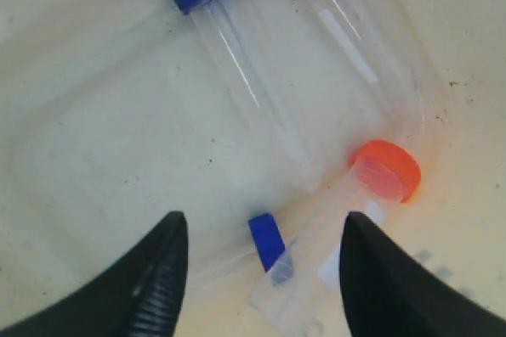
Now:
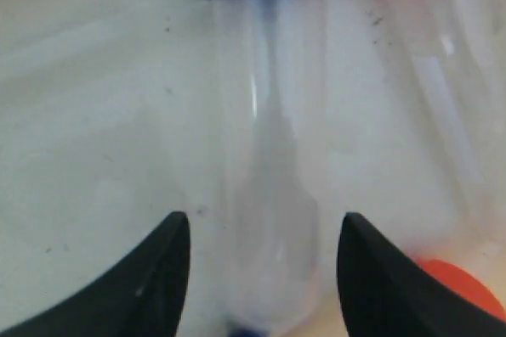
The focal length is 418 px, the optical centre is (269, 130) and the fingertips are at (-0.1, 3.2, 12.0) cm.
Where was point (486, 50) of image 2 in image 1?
out of view
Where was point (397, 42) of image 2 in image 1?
[309, 7]
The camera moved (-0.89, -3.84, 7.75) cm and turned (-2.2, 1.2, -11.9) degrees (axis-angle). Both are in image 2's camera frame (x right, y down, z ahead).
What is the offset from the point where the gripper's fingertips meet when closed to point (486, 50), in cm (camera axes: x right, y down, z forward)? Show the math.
Match in image 1: out of view, so can't triangulate
Depth by eye ≈ 13.0 cm
Right of the camera = (x − centre x) × depth / focal length = (486 − 269) × 13.0 / 418 = 6.7 cm
Down from the camera = (y − centre y) × depth / focal length = (50 − 130) × 13.0 / 418 = -2.5 cm
From the fingertips = (right, down, depth) − fingertips = (6.7, -2.5, 13.0) − (-0.1, 3.2, 12.0) = (6.8, -5.7, 1.0) cm
Between the fingers? no
